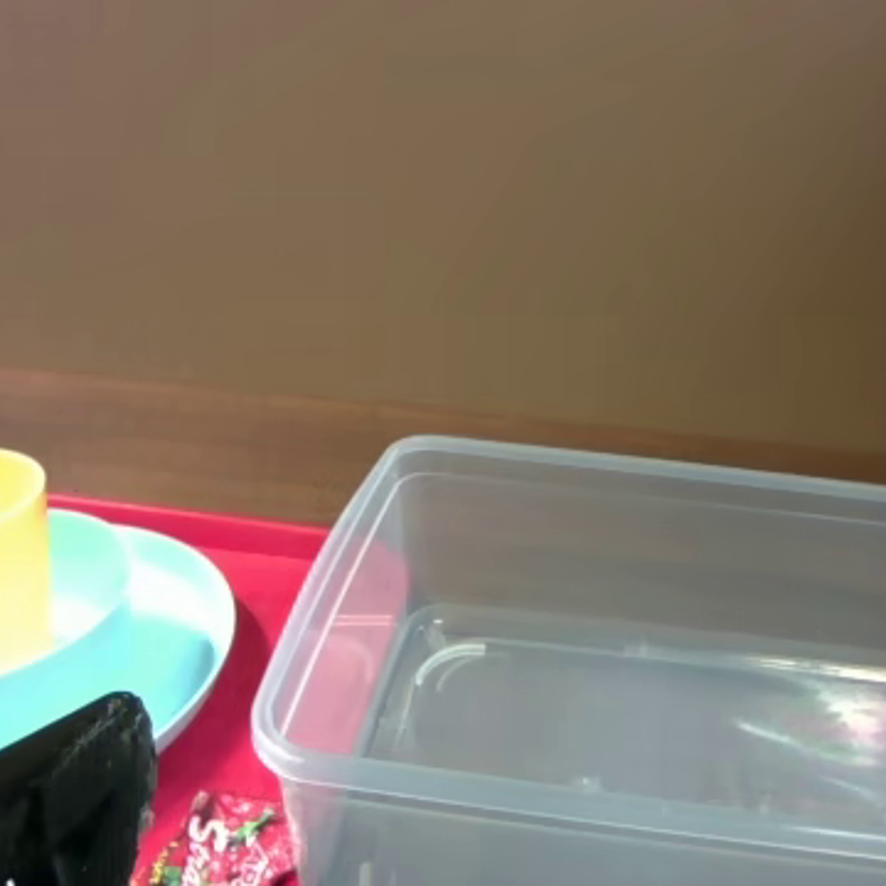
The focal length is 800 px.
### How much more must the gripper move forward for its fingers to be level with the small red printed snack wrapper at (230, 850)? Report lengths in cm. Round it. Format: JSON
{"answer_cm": 11}

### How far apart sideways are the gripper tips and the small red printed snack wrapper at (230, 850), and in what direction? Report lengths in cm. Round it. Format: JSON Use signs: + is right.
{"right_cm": -10}

